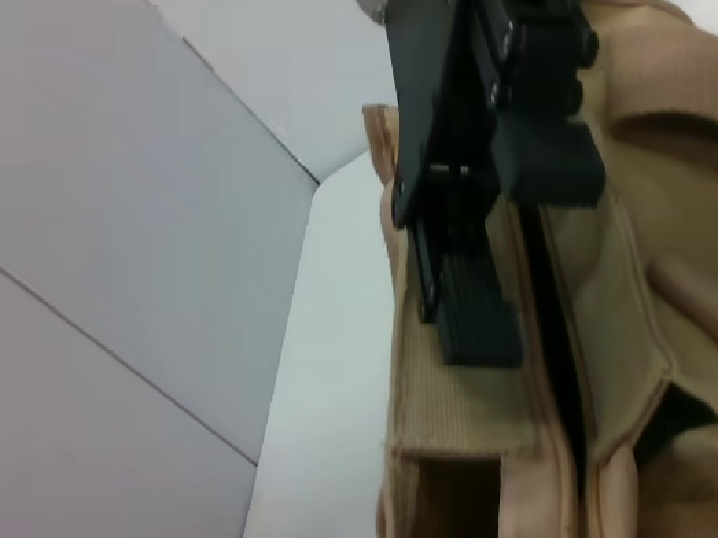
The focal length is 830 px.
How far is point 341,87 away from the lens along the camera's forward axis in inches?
34.42

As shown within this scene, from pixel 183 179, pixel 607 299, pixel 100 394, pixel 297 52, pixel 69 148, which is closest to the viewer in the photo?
pixel 607 299

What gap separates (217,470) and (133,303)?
13.5 centimetres

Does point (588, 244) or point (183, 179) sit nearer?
point (588, 244)

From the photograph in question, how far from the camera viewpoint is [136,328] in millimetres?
602

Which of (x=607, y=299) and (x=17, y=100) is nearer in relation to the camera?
(x=607, y=299)

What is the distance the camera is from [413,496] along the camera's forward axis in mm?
198

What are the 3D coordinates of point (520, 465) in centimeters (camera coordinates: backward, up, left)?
(-19.2, -4.6, -3.7)

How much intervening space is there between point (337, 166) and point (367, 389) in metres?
0.38

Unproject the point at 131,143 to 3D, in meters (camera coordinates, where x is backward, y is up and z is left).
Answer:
(-0.700, 0.104, 0.188)

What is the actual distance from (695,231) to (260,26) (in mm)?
657

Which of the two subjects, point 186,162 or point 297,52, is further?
point 297,52

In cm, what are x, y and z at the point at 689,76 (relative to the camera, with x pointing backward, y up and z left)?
(-27.1, 6.2, -10.6)

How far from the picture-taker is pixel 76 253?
58.9 centimetres

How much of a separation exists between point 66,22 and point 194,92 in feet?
0.48

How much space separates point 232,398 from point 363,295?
0.14 meters

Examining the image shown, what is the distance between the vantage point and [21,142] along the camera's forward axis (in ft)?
1.95

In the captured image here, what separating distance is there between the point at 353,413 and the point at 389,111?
0.30m

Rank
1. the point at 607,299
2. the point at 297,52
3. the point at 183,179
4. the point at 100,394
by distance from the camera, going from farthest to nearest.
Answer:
the point at 297,52, the point at 183,179, the point at 100,394, the point at 607,299

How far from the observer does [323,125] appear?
90.4cm

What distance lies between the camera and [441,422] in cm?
20.4

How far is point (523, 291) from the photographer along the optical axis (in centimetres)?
23.3

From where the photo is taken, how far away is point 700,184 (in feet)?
0.89
